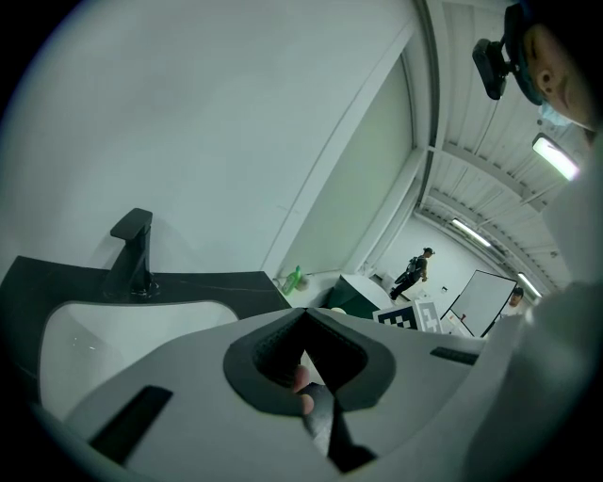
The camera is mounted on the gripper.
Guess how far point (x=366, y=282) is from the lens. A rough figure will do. about 177 centimeters
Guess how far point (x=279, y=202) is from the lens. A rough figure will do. about 42 centimeters
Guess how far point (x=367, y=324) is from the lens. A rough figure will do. about 8 centimeters
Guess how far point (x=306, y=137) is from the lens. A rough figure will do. about 35 centimeters
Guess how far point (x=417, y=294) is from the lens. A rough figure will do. about 362 centimeters
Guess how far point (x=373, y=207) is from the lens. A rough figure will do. about 155 centimeters
